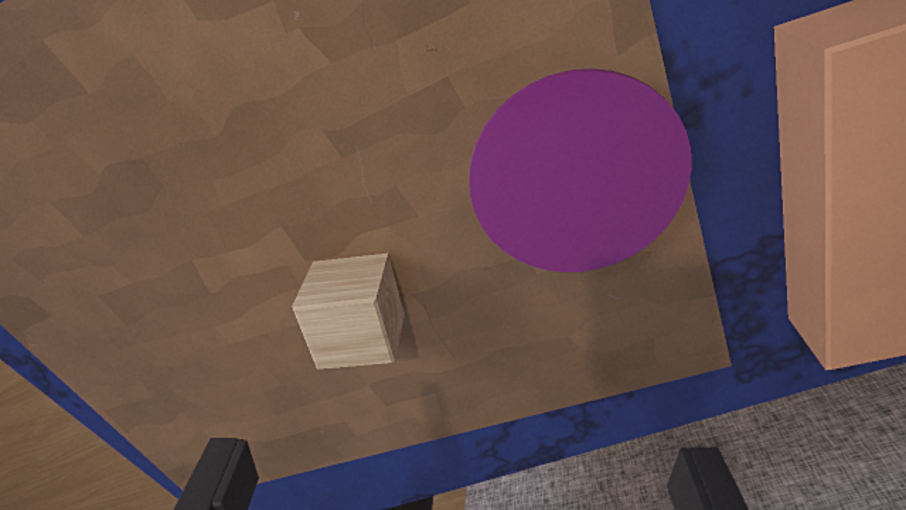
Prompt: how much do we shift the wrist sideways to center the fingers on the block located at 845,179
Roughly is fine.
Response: right 13 centimeters

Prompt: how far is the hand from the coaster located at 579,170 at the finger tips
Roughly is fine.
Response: 14 centimeters

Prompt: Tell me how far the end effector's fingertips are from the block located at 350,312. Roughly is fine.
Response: 12 centimeters

